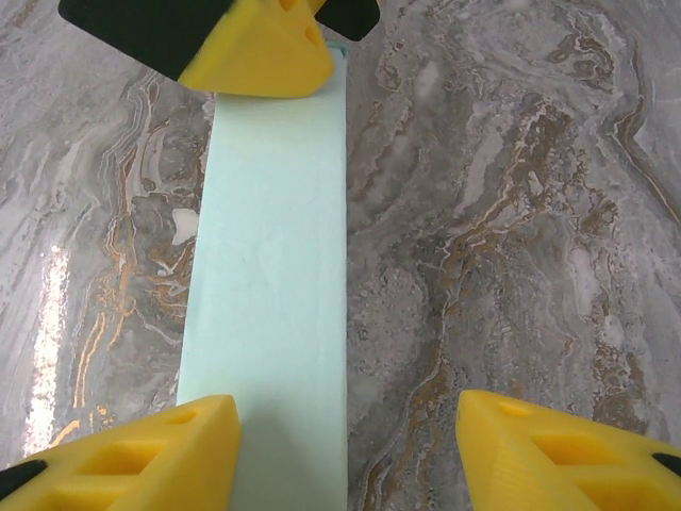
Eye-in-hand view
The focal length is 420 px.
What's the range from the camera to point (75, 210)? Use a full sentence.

The distance between the lens and point (75, 210) is 0.222 m.

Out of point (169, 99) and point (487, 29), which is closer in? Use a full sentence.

Of point (169, 99) and point (487, 29), nearest the camera position is point (169, 99).

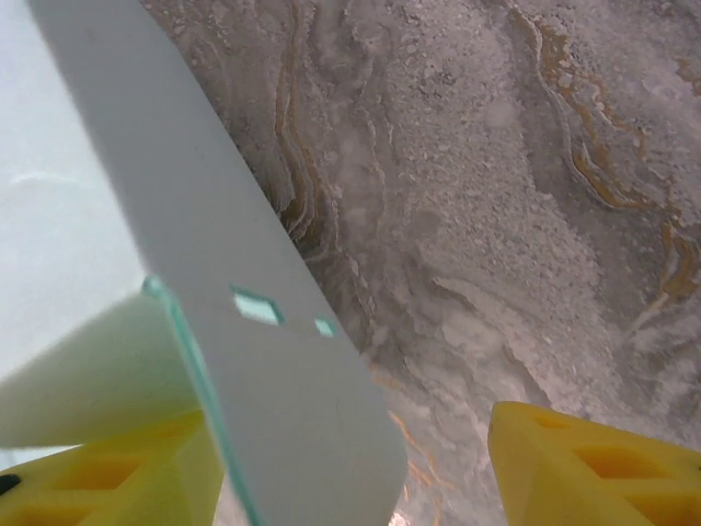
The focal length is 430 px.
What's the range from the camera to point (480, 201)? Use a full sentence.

The distance between the lens and point (480, 201) is 0.178 m.

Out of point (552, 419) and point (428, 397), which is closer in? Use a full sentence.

Of point (552, 419) and point (428, 397), nearest the camera position is point (552, 419).

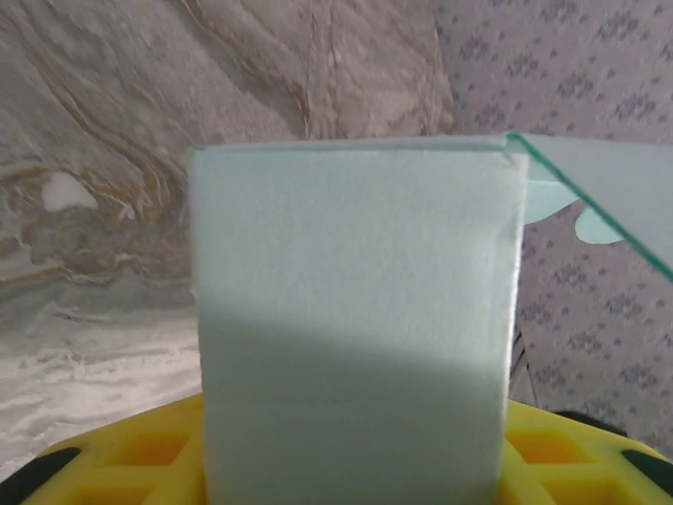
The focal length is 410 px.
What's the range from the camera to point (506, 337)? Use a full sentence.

The distance between the lens and point (506, 337) is 0.053 m.

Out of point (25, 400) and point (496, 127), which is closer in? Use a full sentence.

Of point (25, 400) and point (496, 127), nearest the camera position is point (25, 400).

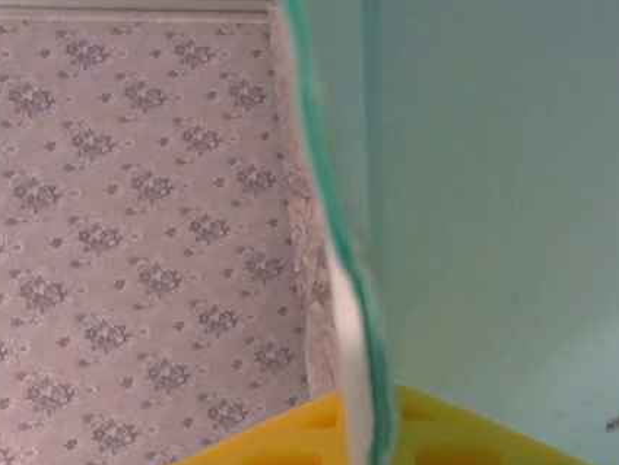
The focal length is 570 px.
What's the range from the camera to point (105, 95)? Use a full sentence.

The distance between the lens and point (105, 95) is 0.724 m.

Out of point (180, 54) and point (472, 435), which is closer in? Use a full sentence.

Of point (180, 54) and point (472, 435), nearest the camera position is point (472, 435).

